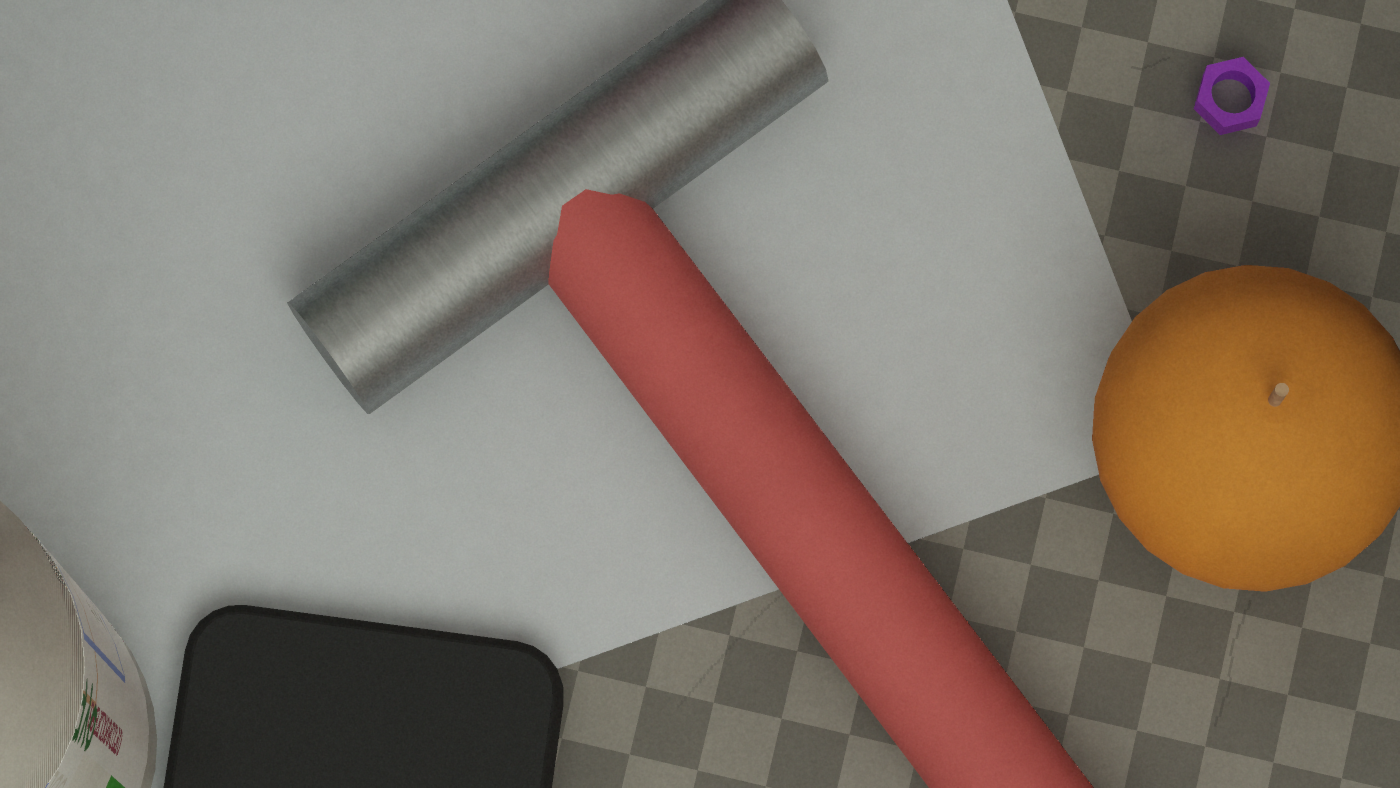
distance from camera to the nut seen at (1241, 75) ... 0.913 m
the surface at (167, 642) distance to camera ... 0.895 m
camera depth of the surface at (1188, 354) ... 0.853 m
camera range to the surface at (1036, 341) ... 0.907 m
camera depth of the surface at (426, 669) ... 0.886 m
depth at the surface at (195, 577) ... 0.897 m
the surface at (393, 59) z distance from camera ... 0.917 m
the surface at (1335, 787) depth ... 0.891 m
